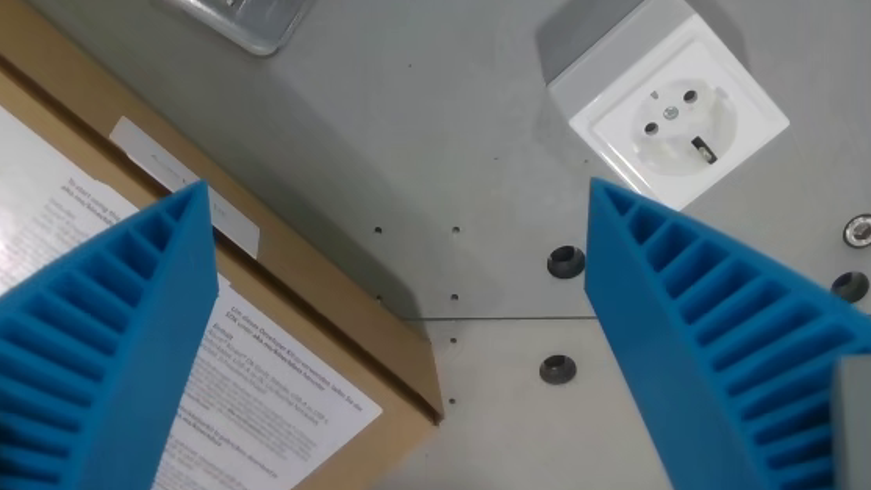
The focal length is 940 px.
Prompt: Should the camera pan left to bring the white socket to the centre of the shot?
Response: no

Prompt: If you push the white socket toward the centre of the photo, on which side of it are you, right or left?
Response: right

